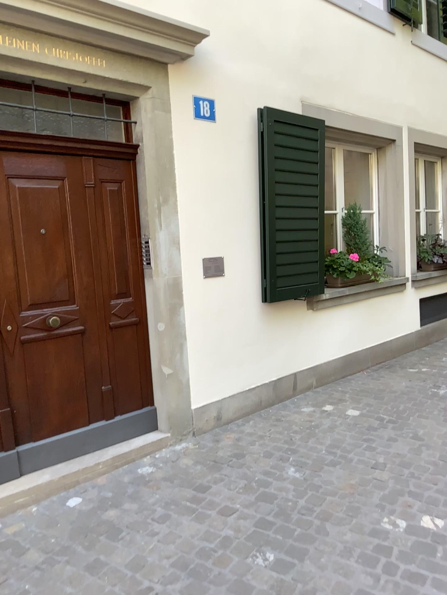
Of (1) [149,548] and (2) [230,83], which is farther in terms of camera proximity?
(2) [230,83]

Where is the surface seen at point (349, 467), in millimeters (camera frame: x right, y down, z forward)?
(757, 1041, 3006)

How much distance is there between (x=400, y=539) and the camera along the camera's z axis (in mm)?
2324

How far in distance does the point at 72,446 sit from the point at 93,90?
2.21 metres

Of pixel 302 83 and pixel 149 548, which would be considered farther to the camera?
pixel 302 83

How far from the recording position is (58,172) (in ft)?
9.80

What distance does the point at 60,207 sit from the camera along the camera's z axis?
3.02m

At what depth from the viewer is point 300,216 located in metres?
4.14

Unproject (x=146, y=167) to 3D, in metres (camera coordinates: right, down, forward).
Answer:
(-0.52, -0.86, 3.30)

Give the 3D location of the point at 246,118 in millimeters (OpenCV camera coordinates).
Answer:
(172, -1362, 3803)

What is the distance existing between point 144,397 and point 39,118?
1.91 meters

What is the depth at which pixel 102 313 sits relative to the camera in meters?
3.24

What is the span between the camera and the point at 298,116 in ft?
13.3

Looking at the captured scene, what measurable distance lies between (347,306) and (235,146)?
2013mm

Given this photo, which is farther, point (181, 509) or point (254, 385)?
point (254, 385)

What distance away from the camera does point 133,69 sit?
3.11 metres

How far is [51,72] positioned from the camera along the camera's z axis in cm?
281

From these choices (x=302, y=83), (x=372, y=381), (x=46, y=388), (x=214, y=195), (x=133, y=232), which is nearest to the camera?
(x=46, y=388)

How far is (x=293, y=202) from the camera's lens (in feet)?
13.4

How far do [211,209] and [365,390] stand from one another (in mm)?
2118

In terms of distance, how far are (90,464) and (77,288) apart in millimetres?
1089

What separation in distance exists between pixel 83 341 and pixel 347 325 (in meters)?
2.72

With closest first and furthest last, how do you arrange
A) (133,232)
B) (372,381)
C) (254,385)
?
(133,232), (254,385), (372,381)
